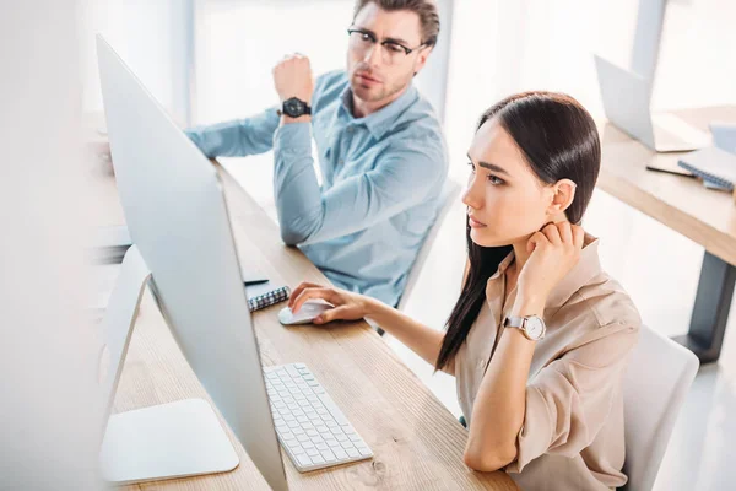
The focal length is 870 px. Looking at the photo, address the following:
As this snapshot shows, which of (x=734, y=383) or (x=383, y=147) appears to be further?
(x=734, y=383)

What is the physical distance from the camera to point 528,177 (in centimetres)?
136

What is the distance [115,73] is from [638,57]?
141 inches

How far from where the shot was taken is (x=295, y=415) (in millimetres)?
1357

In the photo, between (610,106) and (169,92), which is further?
(169,92)

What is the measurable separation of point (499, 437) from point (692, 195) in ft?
4.73

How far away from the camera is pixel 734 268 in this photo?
9.22 feet

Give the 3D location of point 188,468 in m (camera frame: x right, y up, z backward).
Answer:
(-0.25, -0.31, -1.20)

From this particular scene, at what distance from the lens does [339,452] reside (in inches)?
50.0

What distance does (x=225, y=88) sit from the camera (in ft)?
12.3

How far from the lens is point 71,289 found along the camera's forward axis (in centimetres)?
47

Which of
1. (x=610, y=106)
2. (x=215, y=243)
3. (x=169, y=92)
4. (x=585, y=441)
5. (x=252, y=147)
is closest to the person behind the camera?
(x=215, y=243)

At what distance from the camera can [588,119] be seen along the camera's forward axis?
135cm

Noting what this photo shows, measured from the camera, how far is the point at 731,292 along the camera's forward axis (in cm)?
291

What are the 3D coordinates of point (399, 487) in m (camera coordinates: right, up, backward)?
(0.04, -0.34, -1.21)

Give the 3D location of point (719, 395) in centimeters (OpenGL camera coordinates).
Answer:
(112, -48, -277)

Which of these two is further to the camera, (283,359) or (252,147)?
(252,147)

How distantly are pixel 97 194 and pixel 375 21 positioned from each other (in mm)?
1761

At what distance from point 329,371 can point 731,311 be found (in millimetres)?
2302

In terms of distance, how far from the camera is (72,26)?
421 millimetres

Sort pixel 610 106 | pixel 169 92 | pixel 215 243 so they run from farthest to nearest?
pixel 169 92 > pixel 610 106 > pixel 215 243

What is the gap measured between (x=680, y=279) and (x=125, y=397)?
9.06 ft

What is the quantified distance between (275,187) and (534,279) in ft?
2.95
